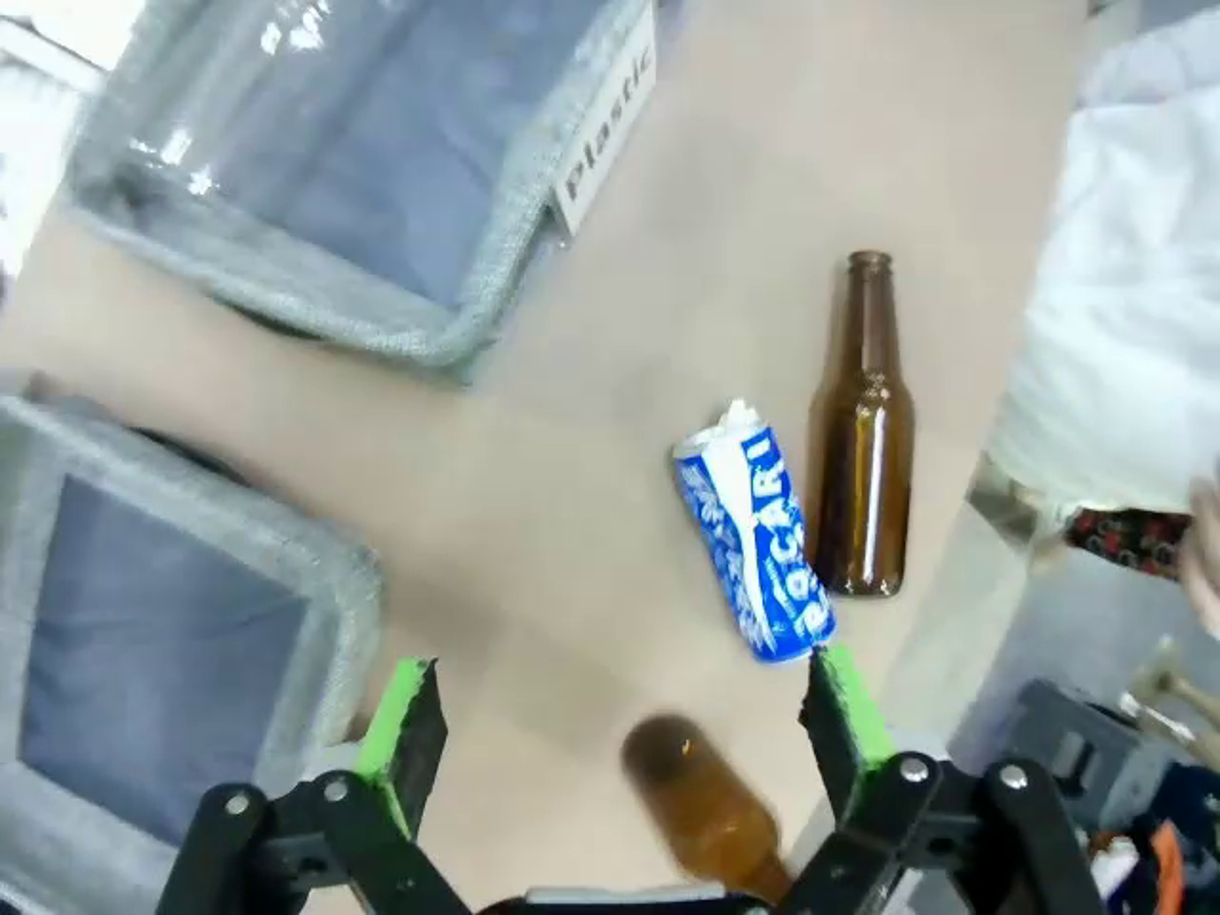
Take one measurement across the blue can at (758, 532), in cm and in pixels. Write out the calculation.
Actual size ≈ 5.1 cm
Opposite edges: (709, 550), (801, 517)
Apparent size = sqrt((801 - 709)^2 + (550 - 517)^2) = 98 px
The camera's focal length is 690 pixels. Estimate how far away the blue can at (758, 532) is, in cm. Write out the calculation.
Distance from the camera = focal length * actual size / apparent size = 690 * 5.1 / 98 = 35.9 cm
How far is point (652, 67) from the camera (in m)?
0.33
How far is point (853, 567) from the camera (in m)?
0.35
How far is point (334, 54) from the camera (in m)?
0.30
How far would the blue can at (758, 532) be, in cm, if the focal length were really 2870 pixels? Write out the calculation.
Distance from the camera = focal length * actual size / apparent size = 2870 * 5.1 / 98 = 149.4 cm
